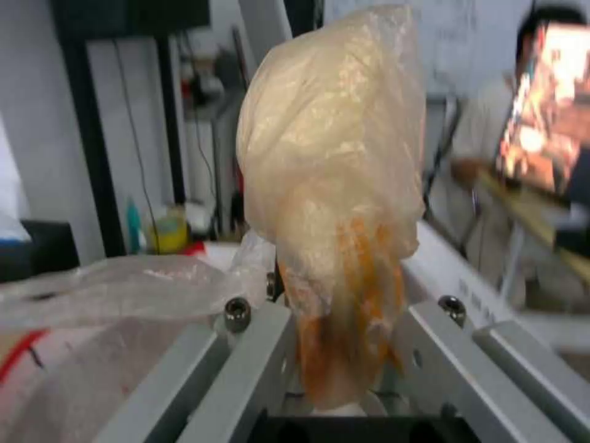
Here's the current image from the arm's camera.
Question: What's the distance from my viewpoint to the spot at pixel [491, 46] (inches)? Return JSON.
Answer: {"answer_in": 95.6}

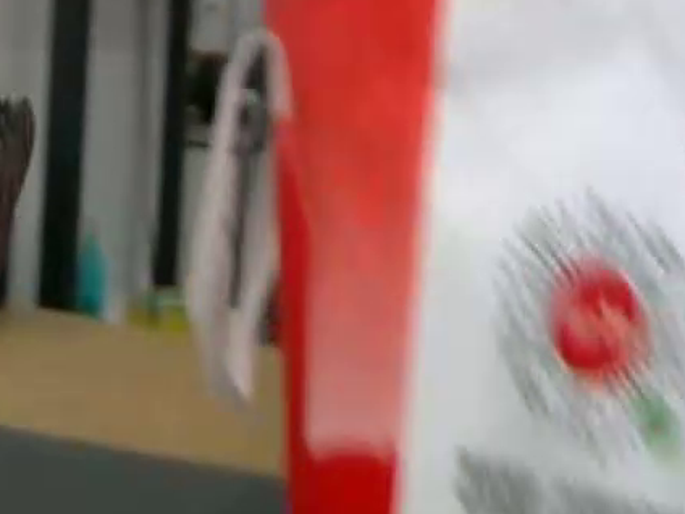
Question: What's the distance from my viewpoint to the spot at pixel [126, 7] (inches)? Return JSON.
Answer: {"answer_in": 51.2}

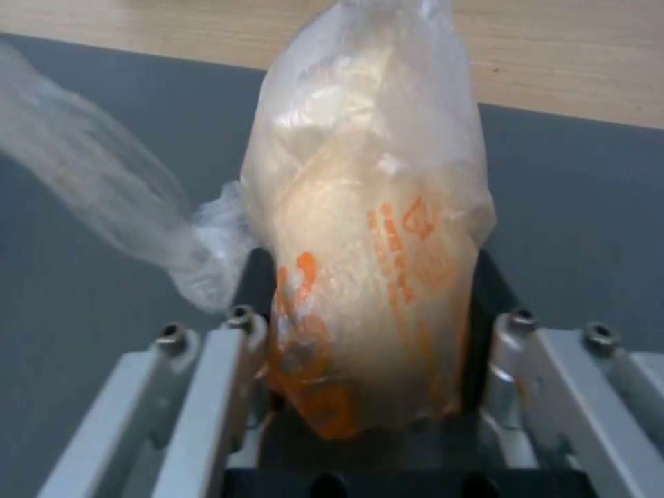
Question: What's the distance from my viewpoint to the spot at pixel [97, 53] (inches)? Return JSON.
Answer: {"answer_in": 9.5}

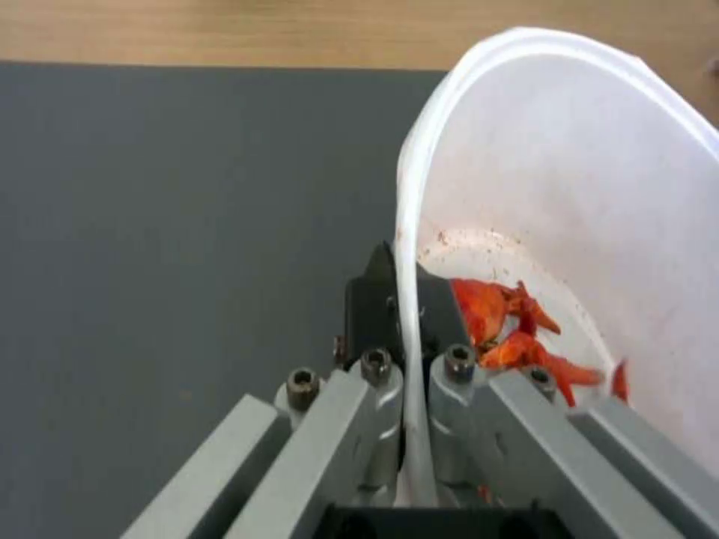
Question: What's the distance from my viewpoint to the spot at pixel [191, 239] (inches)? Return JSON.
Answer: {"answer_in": 9.9}

